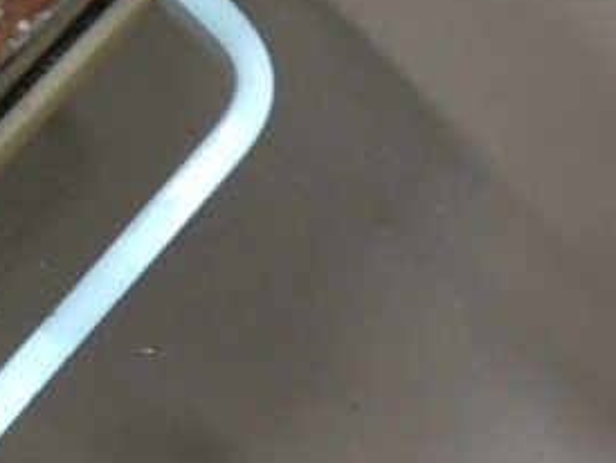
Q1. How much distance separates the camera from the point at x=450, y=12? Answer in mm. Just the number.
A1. 333

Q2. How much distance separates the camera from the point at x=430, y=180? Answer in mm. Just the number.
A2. 327

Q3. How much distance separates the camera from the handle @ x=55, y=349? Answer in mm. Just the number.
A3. 164

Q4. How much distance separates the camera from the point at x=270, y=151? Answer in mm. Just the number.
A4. 317

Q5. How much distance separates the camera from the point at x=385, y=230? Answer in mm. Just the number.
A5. 322

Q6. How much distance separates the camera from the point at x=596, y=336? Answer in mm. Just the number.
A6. 336

